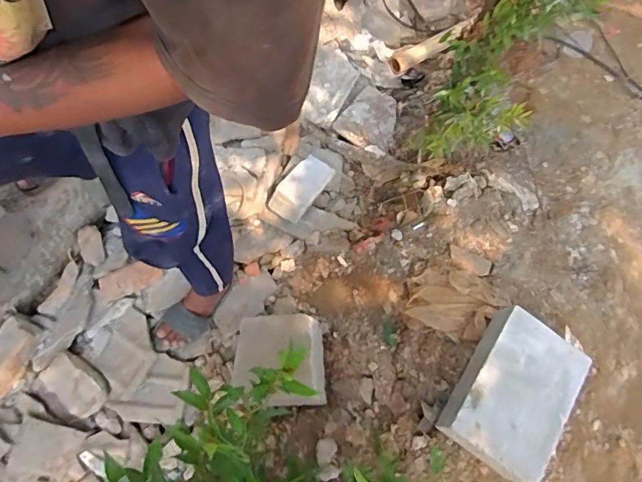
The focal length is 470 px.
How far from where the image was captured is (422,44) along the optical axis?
171.8 centimetres

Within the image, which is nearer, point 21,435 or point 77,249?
point 21,435

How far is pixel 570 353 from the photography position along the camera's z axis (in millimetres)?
990

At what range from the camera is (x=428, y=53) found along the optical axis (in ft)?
5.655

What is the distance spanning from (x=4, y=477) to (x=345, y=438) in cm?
84.8

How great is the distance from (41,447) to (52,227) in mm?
552

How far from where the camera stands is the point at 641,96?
1.531 metres

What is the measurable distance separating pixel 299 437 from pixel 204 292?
422mm

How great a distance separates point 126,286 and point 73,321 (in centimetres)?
17.2

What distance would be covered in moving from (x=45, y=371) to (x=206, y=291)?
1.549 feet

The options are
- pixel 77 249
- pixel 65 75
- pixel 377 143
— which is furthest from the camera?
pixel 377 143

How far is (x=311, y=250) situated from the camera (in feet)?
4.438

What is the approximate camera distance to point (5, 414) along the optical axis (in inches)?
47.98

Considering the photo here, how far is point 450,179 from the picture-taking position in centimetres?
133.4

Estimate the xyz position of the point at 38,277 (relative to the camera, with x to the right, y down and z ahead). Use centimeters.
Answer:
(-77.7, 10.0, 132.2)

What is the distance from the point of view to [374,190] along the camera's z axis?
1489 mm

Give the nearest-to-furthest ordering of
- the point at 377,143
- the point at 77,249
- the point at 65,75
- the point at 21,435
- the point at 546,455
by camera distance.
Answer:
1. the point at 65,75
2. the point at 546,455
3. the point at 21,435
4. the point at 77,249
5. the point at 377,143

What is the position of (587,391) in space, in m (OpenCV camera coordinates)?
(0.648, 0.366, 1.114)

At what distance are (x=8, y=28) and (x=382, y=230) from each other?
3.667 ft

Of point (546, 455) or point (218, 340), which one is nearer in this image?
point (546, 455)

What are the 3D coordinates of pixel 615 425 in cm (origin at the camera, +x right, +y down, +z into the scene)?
(72.2, 45.2, 112.2)

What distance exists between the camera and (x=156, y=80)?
0.341 meters

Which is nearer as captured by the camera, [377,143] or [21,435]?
[21,435]
